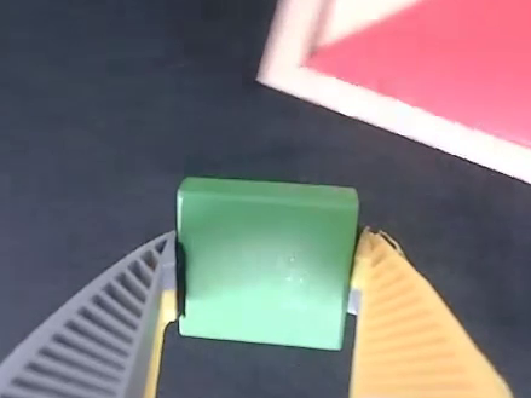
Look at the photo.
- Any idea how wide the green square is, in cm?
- 3.6 centimeters
